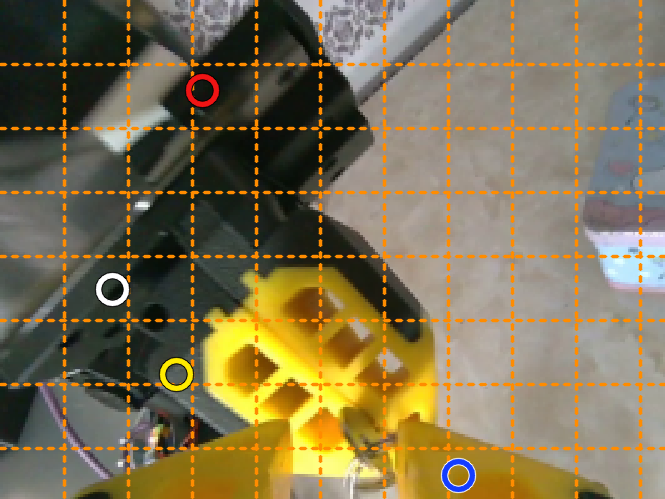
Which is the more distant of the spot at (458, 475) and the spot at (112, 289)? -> the spot at (112, 289)
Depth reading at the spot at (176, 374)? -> roughly 0.103 m
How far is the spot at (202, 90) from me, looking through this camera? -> roughly 0.099 m
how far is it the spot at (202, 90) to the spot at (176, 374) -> roughly 0.061 m
